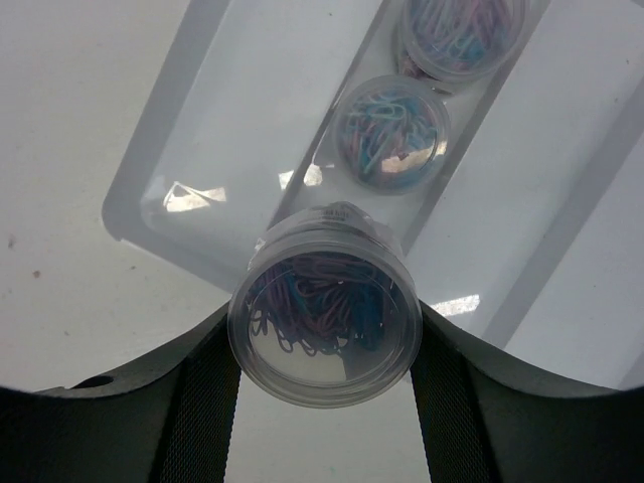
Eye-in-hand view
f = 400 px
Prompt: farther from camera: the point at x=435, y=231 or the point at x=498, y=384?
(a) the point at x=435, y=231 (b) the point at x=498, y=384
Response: a

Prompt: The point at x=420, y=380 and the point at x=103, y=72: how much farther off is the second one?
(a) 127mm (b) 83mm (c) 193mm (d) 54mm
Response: a

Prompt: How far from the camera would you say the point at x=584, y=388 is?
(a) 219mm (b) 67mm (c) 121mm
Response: b

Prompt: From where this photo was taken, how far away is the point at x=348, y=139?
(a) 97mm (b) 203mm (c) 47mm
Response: b

